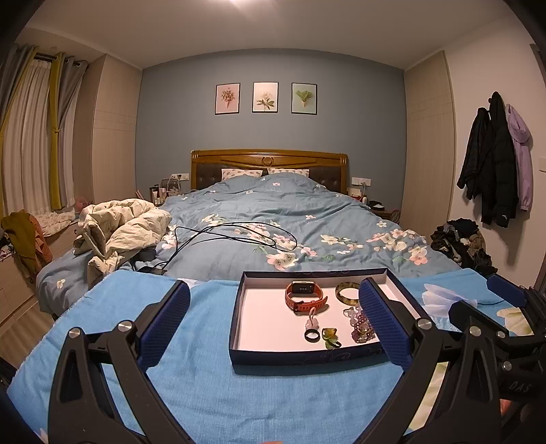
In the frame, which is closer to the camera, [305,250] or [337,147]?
[305,250]

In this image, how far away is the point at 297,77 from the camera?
2070 mm

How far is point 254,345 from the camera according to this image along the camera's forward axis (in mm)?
250

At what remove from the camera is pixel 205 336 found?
25.6cm

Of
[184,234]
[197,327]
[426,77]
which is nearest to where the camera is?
[197,327]

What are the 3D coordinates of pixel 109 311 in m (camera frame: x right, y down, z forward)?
(-0.284, 0.156, 0.251)

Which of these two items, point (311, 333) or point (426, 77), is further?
point (426, 77)

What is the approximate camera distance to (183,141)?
232.1cm

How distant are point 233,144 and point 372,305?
2.48 meters

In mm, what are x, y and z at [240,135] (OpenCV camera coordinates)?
(-400, -997, 2297)

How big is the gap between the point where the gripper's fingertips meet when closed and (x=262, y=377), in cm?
16.7

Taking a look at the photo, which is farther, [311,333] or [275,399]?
[311,333]

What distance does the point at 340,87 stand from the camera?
2.08 m

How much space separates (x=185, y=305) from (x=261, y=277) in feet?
0.95

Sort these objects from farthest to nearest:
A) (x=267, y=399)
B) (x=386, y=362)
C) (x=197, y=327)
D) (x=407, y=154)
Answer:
1. (x=407, y=154)
2. (x=197, y=327)
3. (x=386, y=362)
4. (x=267, y=399)

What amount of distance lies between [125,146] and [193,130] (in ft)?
3.20

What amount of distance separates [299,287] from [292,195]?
1.38 metres

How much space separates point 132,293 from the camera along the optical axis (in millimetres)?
318

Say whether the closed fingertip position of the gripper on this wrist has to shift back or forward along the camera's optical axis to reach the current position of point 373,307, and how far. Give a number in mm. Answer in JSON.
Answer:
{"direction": "back", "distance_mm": 38}

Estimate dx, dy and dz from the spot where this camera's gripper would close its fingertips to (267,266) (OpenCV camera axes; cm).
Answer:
(-1.9, 9.8, 47.1)

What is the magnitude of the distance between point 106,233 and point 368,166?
2.59 metres

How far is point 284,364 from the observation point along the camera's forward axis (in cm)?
21.7

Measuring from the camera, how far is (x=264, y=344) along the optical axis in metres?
0.25

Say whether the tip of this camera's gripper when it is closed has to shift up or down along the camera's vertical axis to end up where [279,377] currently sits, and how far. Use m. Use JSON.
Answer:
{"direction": "down", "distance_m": 0.152}

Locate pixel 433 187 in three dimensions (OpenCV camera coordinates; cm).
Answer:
(171.1, -36.3, 176.1)

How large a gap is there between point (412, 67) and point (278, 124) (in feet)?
6.57

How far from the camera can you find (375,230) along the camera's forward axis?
1011mm
